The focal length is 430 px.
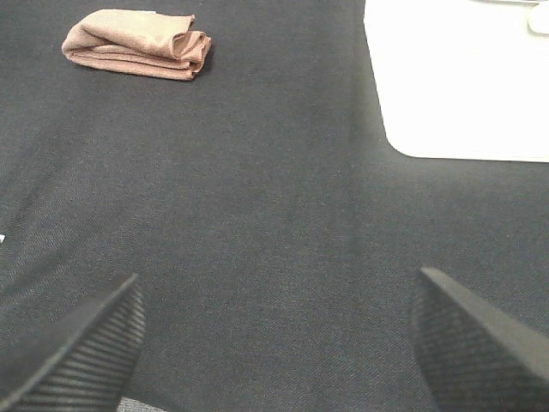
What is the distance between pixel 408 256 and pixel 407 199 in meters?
0.062

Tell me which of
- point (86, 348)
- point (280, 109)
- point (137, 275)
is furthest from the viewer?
point (280, 109)

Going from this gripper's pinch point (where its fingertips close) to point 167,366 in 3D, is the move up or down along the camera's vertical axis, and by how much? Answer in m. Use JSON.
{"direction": "down", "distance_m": 0.097}

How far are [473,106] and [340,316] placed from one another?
0.303 m

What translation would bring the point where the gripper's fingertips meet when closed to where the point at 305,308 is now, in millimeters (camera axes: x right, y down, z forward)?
(25, 63, 224)

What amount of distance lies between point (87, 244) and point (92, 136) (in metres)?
0.131

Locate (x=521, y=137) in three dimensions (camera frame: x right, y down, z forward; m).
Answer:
(0.266, -0.057, 0.466)

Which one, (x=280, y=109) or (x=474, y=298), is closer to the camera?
(x=474, y=298)

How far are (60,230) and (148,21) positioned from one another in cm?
27.8

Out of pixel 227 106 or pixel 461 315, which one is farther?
pixel 227 106

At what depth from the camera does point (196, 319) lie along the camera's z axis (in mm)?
338

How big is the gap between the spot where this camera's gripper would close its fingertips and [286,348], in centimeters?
22.3

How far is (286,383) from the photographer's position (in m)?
0.311

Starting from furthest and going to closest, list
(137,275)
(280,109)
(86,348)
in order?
(280,109) > (137,275) > (86,348)

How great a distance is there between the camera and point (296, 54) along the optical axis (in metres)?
0.543

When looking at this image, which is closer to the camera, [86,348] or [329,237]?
[86,348]

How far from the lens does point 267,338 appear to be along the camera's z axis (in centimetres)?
33.0

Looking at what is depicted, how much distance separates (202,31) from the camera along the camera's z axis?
56.7 centimetres

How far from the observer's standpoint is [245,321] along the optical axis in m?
0.338

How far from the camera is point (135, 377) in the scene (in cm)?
31.2

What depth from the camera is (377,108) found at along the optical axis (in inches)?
19.20

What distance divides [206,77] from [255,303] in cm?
28.7

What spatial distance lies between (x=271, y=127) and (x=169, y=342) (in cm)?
24.2

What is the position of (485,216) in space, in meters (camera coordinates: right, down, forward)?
(0.194, 0.024, 0.400)

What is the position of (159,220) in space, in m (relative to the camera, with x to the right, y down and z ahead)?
(-0.105, 0.026, 0.392)

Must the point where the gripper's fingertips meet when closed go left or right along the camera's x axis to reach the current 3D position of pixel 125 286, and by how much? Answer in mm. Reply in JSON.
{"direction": "left", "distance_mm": 37}

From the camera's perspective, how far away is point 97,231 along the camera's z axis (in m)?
0.382
